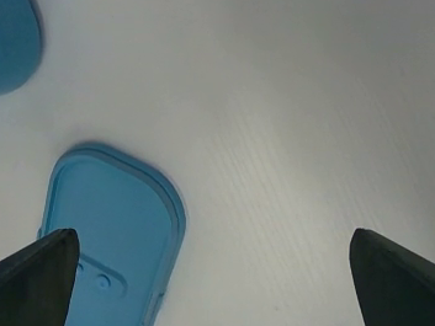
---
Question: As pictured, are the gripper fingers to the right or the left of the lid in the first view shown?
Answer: right

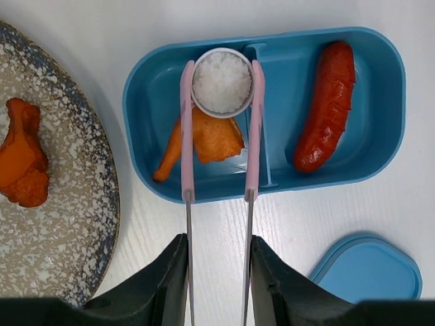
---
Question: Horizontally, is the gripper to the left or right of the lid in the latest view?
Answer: left

